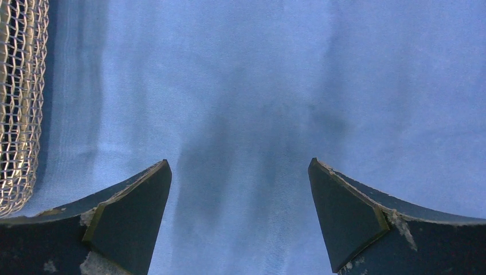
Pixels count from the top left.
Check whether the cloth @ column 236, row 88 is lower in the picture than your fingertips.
No.
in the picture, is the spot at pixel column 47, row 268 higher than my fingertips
No.
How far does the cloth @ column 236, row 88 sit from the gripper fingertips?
Roughly 0.053 meters.
